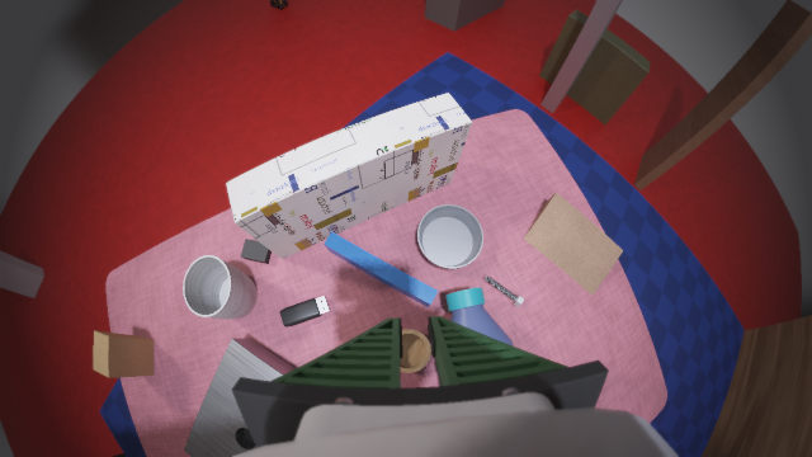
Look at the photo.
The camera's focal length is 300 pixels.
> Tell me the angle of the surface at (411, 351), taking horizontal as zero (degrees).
0 deg
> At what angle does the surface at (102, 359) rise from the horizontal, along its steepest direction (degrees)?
2 deg
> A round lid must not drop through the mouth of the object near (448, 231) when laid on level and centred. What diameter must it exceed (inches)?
2.2 in
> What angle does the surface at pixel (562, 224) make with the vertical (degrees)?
64 deg
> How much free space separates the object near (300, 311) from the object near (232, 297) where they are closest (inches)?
1.1 in
